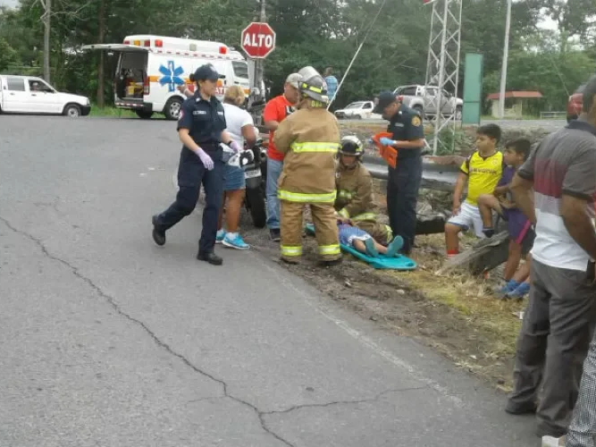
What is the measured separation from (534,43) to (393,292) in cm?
3228

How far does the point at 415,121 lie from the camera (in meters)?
8.16

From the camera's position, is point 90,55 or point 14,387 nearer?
point 14,387

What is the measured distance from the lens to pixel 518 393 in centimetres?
429

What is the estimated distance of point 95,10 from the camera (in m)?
39.1

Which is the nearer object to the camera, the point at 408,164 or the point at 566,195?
the point at 566,195

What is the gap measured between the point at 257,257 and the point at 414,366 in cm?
311

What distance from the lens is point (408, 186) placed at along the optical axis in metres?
8.33

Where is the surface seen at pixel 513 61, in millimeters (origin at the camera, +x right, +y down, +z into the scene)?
(11578, -8720, 40113)

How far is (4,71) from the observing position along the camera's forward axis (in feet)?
141

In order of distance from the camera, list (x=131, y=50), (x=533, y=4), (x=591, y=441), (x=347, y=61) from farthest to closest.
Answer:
(x=347, y=61)
(x=533, y=4)
(x=131, y=50)
(x=591, y=441)

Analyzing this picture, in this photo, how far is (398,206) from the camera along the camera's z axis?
27.6 feet

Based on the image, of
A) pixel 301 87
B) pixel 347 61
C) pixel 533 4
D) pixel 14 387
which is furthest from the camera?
pixel 347 61

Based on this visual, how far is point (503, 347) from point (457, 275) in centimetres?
199

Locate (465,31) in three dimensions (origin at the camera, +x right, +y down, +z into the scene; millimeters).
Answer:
(11040, -12665, 49341)

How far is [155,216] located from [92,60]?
3472 centimetres

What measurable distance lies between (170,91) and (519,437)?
929 inches

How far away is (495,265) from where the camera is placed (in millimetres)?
7790

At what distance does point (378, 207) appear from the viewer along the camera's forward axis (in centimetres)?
1155

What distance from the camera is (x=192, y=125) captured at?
7278mm

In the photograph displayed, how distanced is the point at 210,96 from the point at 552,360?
4495 mm

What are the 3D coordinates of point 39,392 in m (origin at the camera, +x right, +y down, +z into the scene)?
(-1.44, 0.95, 4.21)
